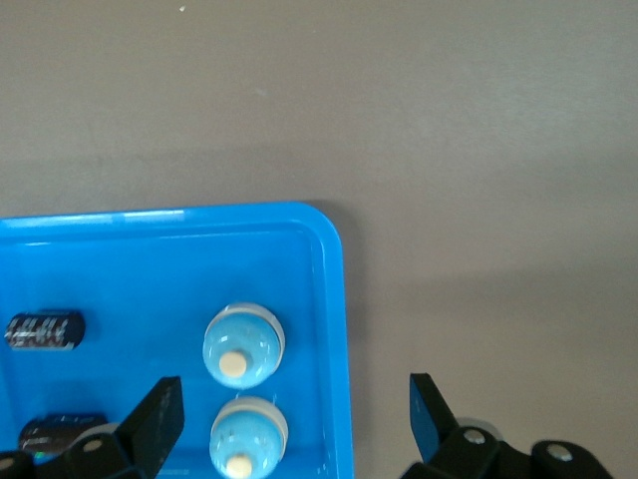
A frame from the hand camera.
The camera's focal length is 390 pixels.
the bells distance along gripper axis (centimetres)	11.7
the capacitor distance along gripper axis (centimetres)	13.4
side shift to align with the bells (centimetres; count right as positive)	-4.4
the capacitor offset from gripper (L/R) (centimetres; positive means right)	-20.3
